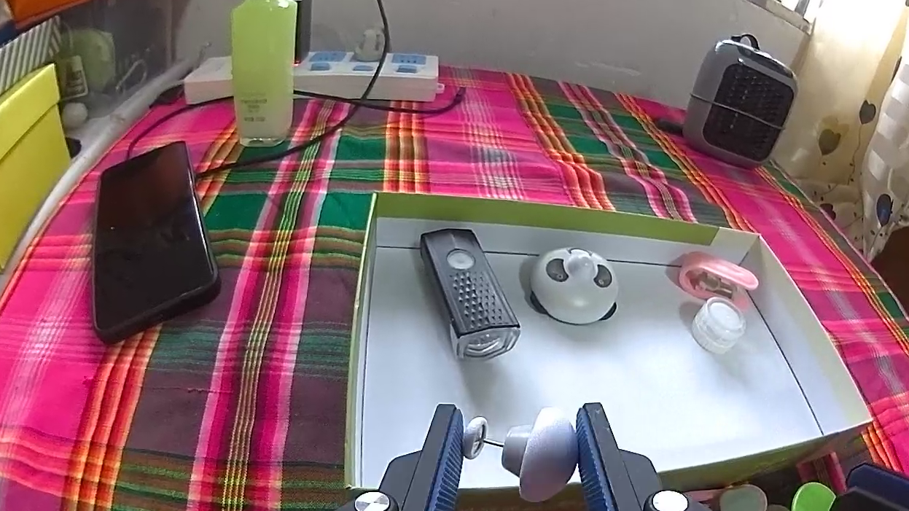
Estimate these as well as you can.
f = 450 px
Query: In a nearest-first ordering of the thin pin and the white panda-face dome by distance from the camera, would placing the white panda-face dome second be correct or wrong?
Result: correct
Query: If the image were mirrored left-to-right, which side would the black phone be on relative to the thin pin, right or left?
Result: right
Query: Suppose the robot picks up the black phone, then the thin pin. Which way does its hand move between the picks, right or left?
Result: right
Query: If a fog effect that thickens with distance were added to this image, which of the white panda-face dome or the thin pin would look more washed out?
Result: the white panda-face dome
